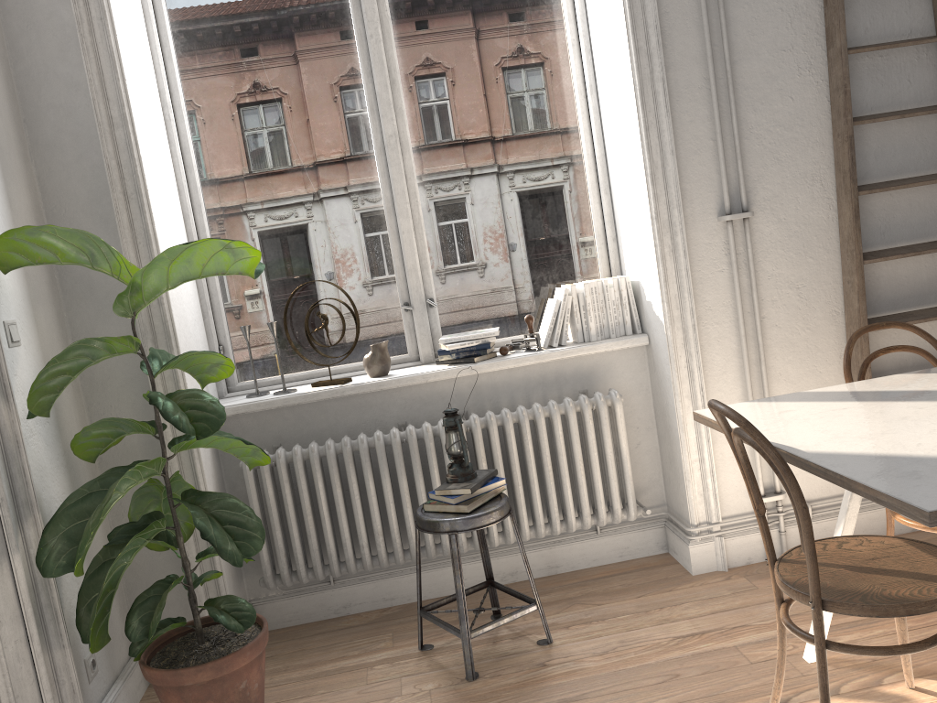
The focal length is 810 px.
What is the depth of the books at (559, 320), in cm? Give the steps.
Edge pixels: (563, 286), (556, 347)
Physical size ≈ 25.6 cm
Size in the image = √((563 − 556)² + (347 − 286)²) = 61 px
Distance from the camera = focal length × physical size / size in the image = 810 × 25.6 / 61 = 339.9 cm
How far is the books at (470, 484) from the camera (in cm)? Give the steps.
Edge pixels: (436, 494), (497, 471)
Physical size ≈ 23.0 cm
Size in the image = √((497 − 436)² + (494 − 471)²) = 65 px
Distance from the camera = focal length × physical size / size in the image = 810 × 23.0 / 65 = 286.6 cm
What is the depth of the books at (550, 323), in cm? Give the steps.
Edge pixels: (555, 298), (542, 347)
Physical size ≈ 21.3 cm
Size in the image = √((555 − 542)² + (347 − 298)²) = 51 px
Distance from the camera = focal length × physical size / size in the image = 810 × 21.3 / 51 = 338.3 cm
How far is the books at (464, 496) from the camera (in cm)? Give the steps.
Edge pixels: (429, 499), (505, 482)
Physical size ≈ 27.4 cm
Size in the image = √((505 − 429)² + (499 − 482)²) = 78 px
Distance from the camera = focal length × physical size / size in the image = 810 × 27.4 / 78 = 284.5 cm
